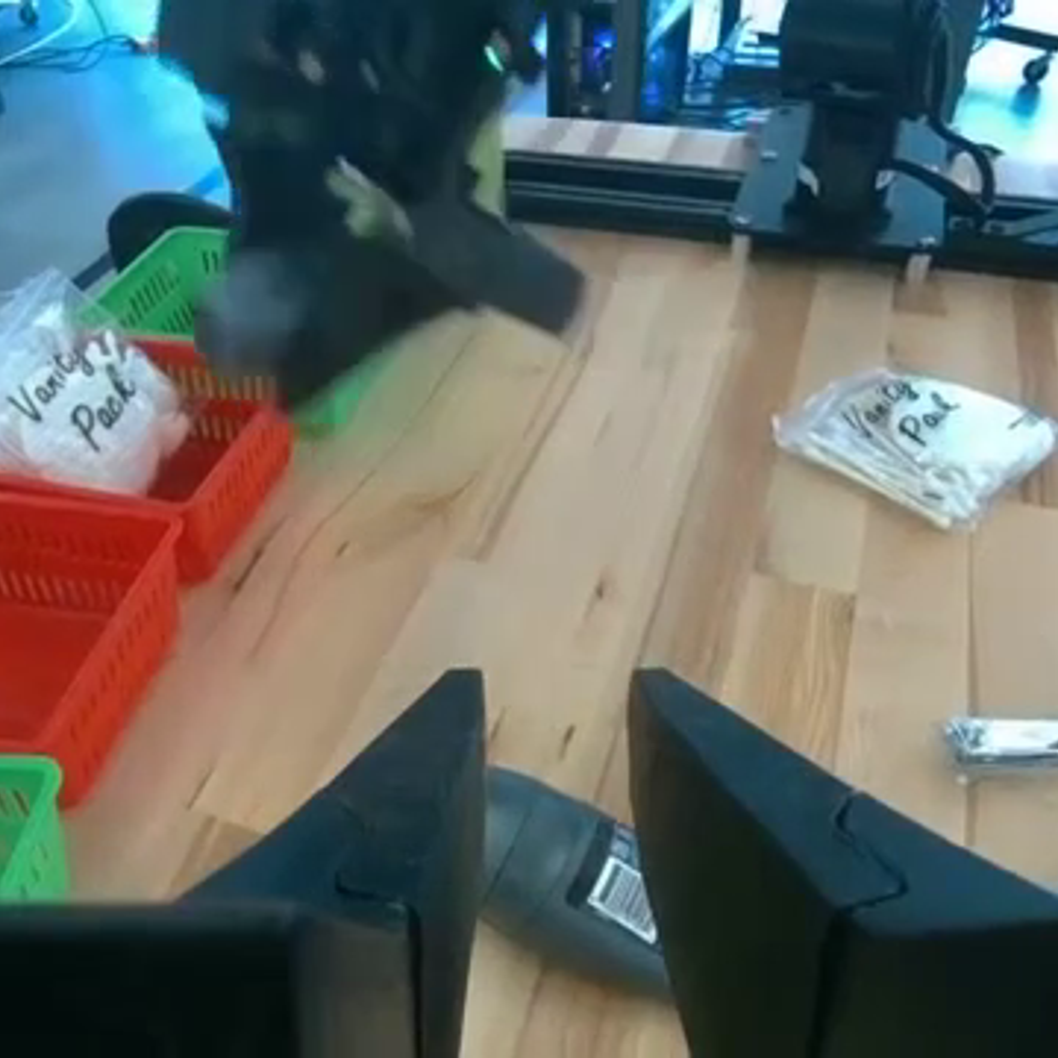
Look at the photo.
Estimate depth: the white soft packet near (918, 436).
It's 43.9 cm away.

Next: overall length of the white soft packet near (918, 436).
It measures roughly 10.2 cm.

